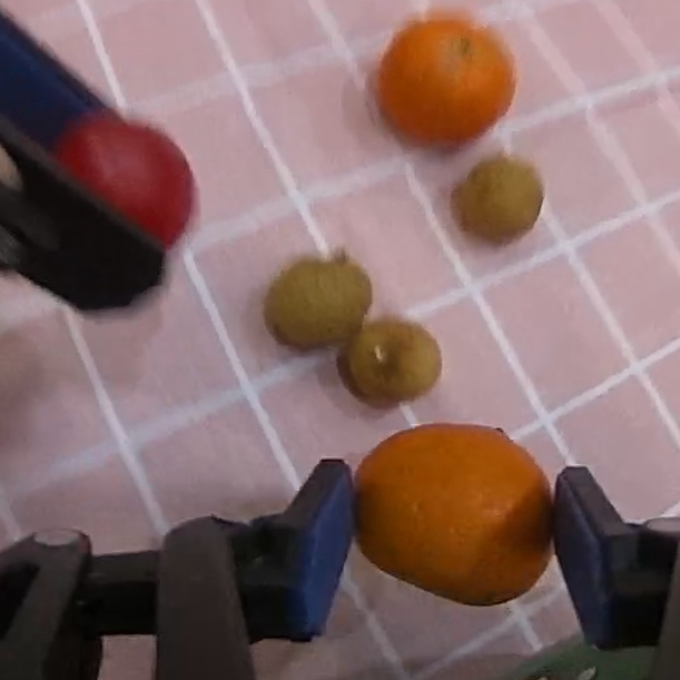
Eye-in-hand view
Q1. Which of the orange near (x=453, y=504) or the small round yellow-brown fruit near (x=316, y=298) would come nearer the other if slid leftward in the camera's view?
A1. The orange

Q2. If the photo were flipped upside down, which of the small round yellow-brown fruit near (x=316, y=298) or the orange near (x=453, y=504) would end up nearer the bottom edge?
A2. The small round yellow-brown fruit

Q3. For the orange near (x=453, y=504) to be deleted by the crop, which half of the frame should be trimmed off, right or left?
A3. Right

